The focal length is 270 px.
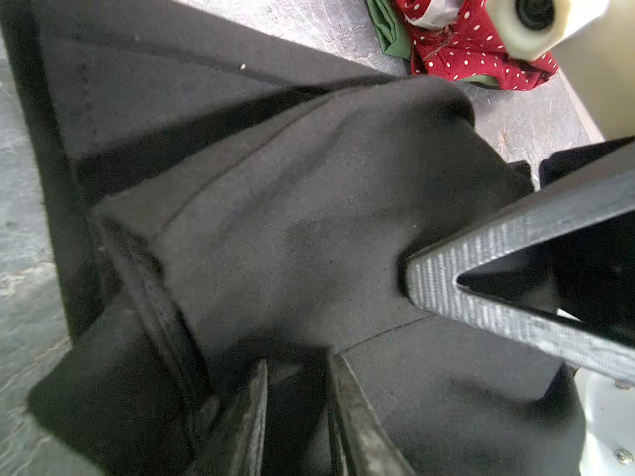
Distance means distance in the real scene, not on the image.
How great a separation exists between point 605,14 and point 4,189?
0.189 m

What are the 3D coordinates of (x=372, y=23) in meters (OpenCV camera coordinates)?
(0.039, -0.147, 0.193)

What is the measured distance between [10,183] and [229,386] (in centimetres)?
9.2

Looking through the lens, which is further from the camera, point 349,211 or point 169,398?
point 349,211

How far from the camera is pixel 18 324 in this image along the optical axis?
70 millimetres

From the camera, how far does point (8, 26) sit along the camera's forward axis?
7.8 cm

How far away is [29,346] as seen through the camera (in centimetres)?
7.0

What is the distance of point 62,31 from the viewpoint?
0.082 m

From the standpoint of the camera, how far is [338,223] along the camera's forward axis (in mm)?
106

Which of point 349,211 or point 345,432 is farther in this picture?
point 349,211

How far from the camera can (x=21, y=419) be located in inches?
2.65

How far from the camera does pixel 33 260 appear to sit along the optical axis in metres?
0.074

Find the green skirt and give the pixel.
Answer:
(391, 34)

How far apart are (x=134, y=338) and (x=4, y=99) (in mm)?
83

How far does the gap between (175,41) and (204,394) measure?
4.69 inches

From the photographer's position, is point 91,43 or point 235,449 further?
point 91,43

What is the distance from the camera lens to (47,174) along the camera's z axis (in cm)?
7.8

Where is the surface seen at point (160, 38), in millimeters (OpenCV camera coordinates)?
(-58, -69, 91)
